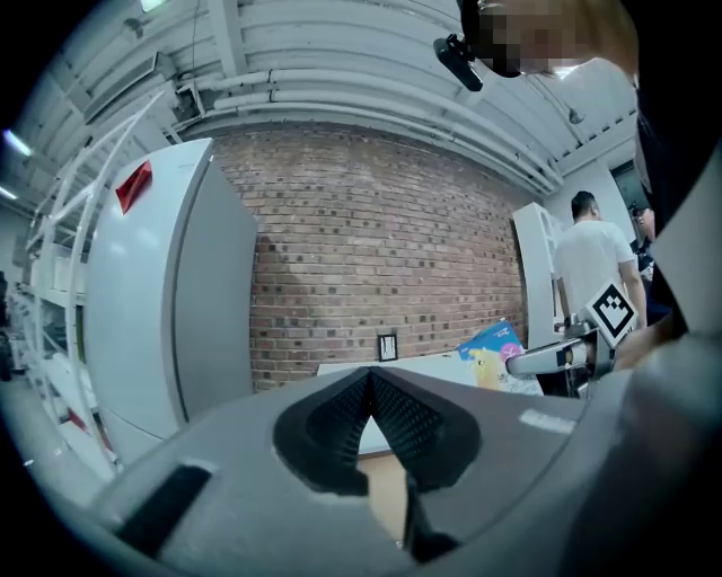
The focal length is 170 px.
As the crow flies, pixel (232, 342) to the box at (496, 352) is 33.4 inches.
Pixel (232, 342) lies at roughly 23.0 inches from the camera.
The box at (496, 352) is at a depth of 7.9 inches.
